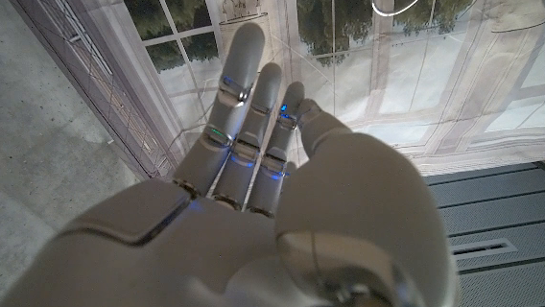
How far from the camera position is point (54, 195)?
542 millimetres

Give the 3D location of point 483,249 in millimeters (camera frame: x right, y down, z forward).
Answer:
(1270, 539, 1270)

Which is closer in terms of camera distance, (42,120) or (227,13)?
(227,13)

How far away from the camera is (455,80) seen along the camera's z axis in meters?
0.522

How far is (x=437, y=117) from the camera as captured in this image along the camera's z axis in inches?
23.10

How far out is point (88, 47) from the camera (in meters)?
0.487

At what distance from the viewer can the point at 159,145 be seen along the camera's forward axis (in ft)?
2.223

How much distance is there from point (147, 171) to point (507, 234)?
203.5cm

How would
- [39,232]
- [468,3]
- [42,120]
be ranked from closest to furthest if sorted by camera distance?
1. [468,3]
2. [39,232]
3. [42,120]

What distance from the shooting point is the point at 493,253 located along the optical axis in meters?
1.248

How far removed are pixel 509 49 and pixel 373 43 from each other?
30.8cm

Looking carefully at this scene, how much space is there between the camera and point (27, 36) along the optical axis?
543mm

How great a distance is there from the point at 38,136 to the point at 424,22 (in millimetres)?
923

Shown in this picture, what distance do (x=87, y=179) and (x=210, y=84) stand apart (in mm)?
480

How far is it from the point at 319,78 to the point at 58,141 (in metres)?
0.711

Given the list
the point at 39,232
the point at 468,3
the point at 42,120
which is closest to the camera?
the point at 468,3

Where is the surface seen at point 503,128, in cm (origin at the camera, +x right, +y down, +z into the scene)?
(67.2, -6.7, 62.9)

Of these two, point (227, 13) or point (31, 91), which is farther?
point (31, 91)

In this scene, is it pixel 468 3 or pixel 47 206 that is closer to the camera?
pixel 468 3

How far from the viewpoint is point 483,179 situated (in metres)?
1.654

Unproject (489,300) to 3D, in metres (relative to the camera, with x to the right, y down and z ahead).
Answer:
(1.126, 0.707, 1.080)

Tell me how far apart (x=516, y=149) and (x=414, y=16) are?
1.994 feet

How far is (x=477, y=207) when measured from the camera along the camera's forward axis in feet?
4.866
